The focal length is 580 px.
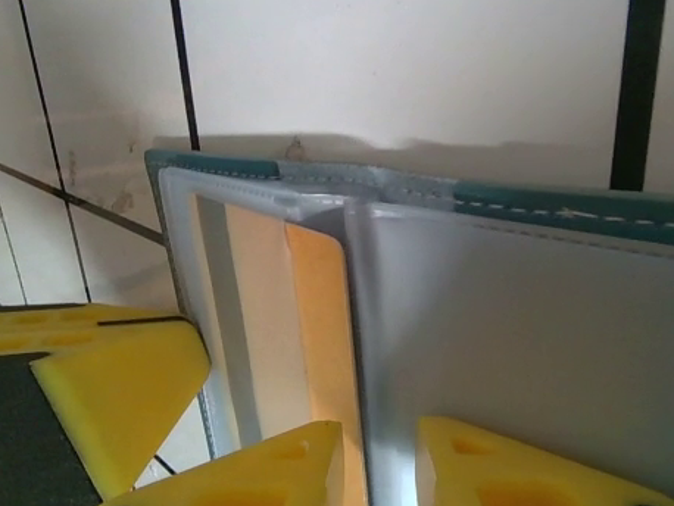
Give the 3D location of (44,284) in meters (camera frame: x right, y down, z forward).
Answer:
(-0.135, 0.014, 0.277)

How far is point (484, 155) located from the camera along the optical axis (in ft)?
0.265

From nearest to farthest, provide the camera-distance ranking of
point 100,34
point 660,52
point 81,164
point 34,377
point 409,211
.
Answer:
point 660,52 < point 409,211 < point 34,377 < point 100,34 < point 81,164

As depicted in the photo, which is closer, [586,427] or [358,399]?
[586,427]

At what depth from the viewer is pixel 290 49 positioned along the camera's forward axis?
104 millimetres

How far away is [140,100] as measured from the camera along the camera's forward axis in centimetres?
15.2

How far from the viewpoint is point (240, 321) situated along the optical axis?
0.132 metres

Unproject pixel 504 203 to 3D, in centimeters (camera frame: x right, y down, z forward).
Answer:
(2.3, -0.7, 7.9)

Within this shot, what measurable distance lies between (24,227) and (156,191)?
147 mm

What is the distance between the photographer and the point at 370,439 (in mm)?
107

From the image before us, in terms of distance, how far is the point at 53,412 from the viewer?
0.118m

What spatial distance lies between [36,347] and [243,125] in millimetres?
65

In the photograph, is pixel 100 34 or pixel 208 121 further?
pixel 100 34

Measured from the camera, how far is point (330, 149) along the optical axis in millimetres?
104

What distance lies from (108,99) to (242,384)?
8.9 centimetres

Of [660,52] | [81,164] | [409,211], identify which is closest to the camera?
[660,52]

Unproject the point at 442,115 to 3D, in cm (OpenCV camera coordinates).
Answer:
(1.5, -2.0, 8.4)

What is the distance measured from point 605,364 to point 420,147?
4.1cm

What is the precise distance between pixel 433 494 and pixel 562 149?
46mm

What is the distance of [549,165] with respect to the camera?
0.074 meters

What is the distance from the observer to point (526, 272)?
0.249ft

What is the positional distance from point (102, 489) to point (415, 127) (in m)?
0.097

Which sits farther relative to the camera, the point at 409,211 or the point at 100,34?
the point at 100,34
